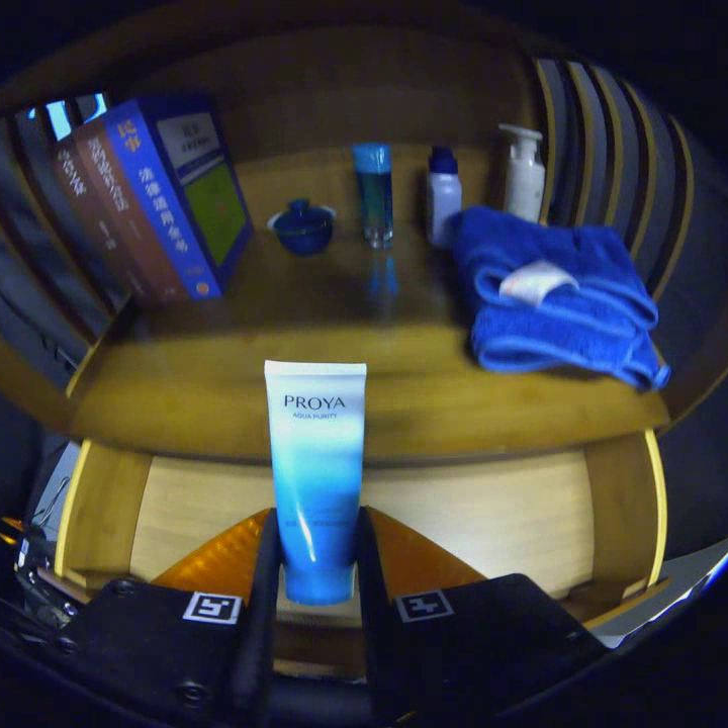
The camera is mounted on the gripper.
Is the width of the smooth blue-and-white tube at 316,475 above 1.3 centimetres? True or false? True.
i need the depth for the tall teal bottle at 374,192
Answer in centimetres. Depth: 28.4 centimetres.
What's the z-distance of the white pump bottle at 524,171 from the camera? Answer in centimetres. Approximately 23.3 centimetres.
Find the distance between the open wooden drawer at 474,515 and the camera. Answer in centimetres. Roughly 23.7 centimetres from the viewpoint.
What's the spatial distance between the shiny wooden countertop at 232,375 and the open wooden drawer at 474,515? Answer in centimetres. That's roughly 24.4 centimetres.
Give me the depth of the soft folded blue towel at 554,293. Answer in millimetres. Approximately 174 millimetres.
